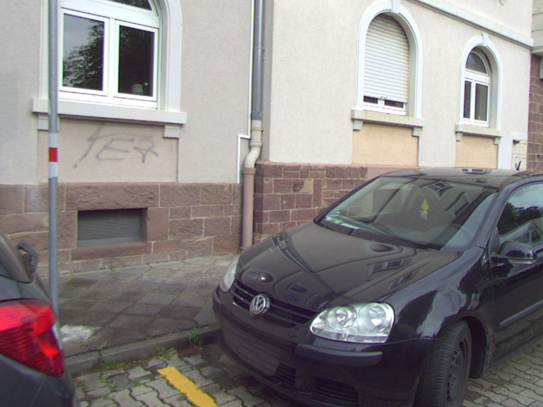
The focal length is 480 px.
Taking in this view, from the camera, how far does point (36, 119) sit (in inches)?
195

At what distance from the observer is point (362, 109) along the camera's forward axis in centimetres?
749

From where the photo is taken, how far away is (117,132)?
553 centimetres

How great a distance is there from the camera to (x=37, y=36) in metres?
4.86

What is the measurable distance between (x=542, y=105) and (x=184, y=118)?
31.5ft

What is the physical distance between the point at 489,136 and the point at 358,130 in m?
4.25

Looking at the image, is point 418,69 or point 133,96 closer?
point 133,96

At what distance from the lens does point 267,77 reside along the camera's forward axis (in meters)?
6.52

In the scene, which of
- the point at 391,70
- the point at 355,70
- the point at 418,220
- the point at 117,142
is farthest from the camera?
the point at 391,70

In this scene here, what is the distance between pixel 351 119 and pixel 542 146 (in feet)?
22.8

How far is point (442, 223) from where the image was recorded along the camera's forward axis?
15.0ft

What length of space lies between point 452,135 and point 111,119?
21.7 ft

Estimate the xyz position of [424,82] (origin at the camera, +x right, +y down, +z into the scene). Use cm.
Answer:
(276, -210, 851)

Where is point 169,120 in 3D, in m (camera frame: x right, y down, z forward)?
(-1.23, -0.97, 5.76)

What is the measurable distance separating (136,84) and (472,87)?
7189 millimetres

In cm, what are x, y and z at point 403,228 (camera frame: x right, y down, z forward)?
(133, 24, 486)

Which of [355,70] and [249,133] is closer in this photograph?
[249,133]

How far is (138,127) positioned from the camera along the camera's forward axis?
224 inches

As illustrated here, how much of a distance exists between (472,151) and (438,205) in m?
5.95

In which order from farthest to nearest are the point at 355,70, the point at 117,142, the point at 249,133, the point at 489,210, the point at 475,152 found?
the point at 475,152 → the point at 355,70 → the point at 249,133 → the point at 117,142 → the point at 489,210

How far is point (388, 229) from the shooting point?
4759 mm

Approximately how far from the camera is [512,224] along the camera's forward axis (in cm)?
398

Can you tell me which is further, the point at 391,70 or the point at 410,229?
the point at 391,70
